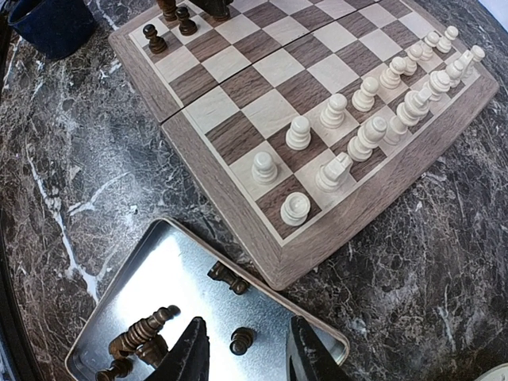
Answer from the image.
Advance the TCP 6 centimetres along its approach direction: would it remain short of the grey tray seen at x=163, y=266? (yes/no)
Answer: Yes
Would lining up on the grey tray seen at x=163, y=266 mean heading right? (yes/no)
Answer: No
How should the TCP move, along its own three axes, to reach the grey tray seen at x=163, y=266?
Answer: Left: 6.3 centimetres, down: 4.5 centimetres, forward: 8.6 centimetres
